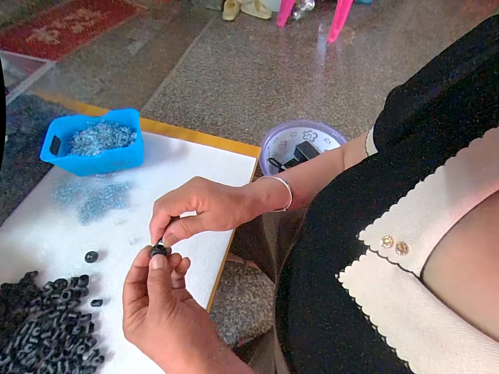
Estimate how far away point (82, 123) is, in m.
0.393
